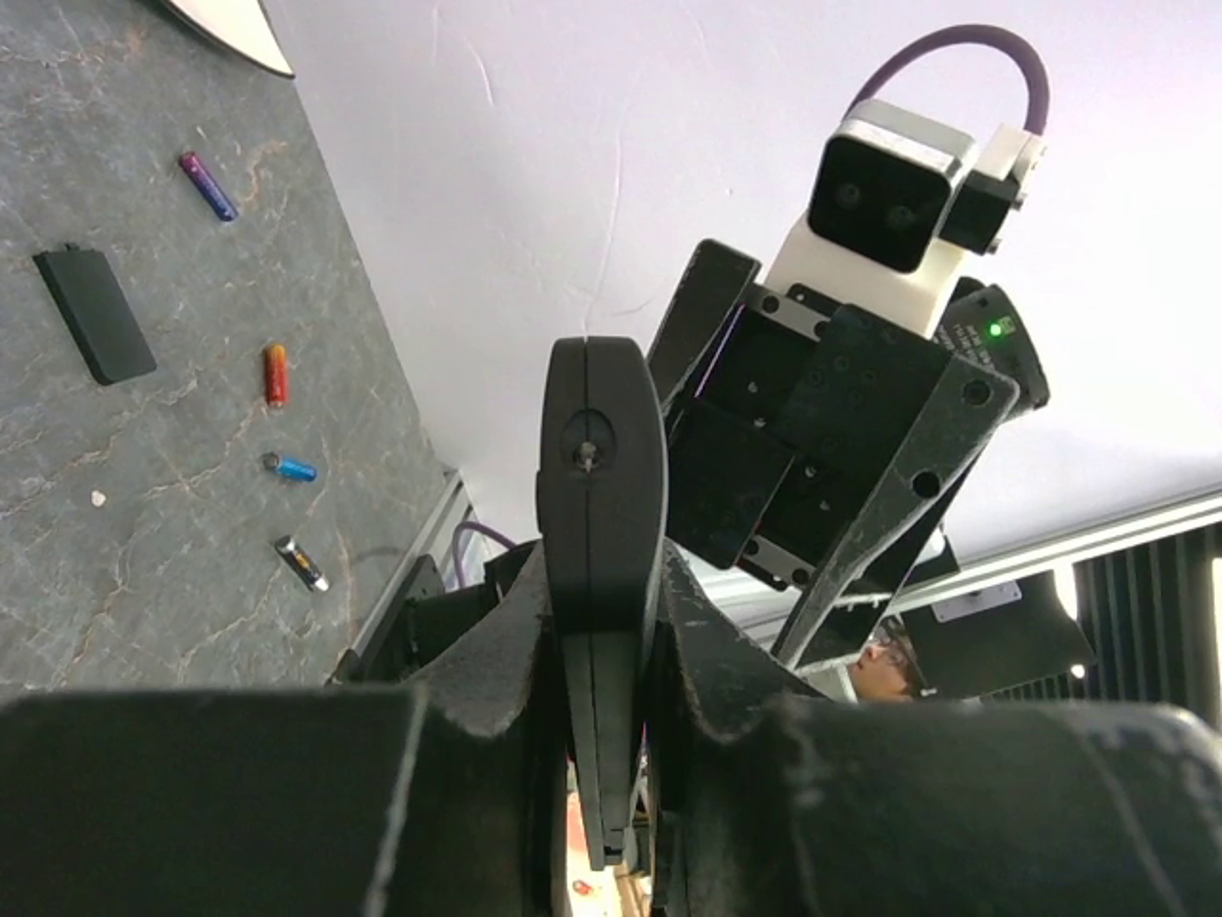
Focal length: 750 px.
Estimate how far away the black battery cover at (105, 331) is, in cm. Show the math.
Actual size ≈ 5.8 cm
Edge pixels: (65, 249), (129, 379)
Size in the image = √((129 − 65)² + (379 − 249)²) = 145 px
Distance from the camera = focal length × actual size / size in the image = 750 × 5.8 / 145 = 30.0 cm
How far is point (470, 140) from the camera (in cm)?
72.6
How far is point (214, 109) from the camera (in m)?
0.50
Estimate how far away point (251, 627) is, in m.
0.37
